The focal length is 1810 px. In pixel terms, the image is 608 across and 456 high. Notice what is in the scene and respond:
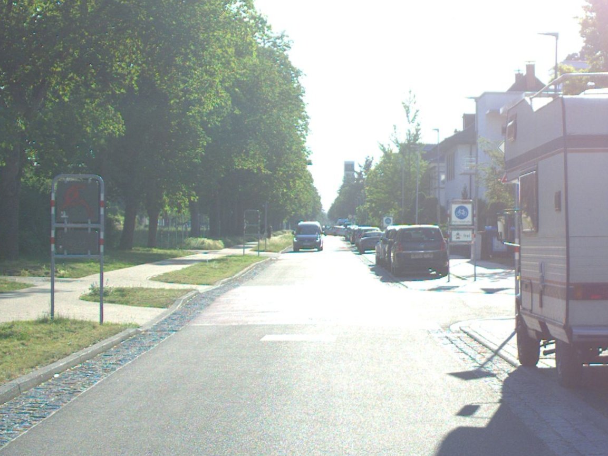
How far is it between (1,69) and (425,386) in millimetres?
24896

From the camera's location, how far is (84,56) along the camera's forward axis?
4670cm

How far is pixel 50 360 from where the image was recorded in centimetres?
1939

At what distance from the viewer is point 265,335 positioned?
25113 mm

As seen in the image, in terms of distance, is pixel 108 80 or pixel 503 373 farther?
pixel 108 80

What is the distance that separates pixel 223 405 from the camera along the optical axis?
15139mm

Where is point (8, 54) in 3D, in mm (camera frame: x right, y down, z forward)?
(-7261, -4232, 44741)

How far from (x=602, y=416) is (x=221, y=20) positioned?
117ft

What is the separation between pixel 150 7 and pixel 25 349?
29.4 metres

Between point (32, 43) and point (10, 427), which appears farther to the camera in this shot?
point (32, 43)

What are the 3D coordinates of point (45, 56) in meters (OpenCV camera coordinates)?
(-6.75, -4.46, 47.56)

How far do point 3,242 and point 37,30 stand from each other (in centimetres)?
1174

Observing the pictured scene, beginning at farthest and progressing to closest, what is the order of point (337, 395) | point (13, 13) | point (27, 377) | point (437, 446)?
1. point (13, 13)
2. point (27, 377)
3. point (337, 395)
4. point (437, 446)

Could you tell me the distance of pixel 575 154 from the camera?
15.4m

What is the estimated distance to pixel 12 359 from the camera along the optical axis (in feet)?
64.2

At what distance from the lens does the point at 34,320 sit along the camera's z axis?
27.1m

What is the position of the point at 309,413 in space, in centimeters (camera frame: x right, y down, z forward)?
(4, 148, 1450)

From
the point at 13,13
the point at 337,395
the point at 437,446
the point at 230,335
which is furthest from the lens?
the point at 13,13

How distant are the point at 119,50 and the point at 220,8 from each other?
201 inches

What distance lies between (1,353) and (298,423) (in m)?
7.10

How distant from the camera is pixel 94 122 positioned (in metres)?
54.6

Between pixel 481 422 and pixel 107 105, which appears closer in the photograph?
pixel 481 422

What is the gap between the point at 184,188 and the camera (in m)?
80.2
